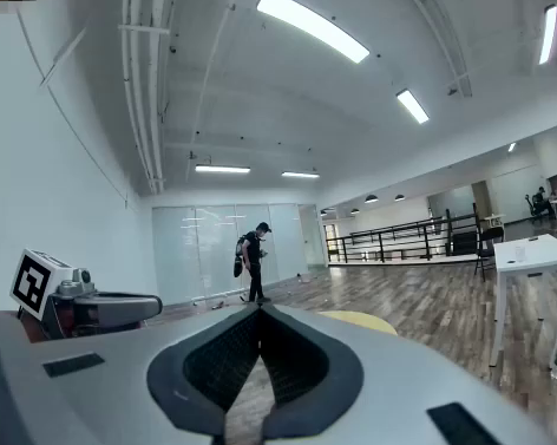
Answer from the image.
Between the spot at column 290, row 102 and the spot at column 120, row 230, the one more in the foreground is the spot at column 120, row 230.
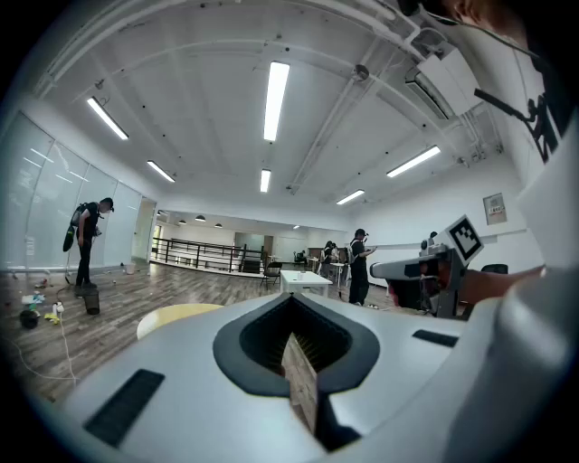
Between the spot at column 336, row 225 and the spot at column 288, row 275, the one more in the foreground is the spot at column 288, row 275.
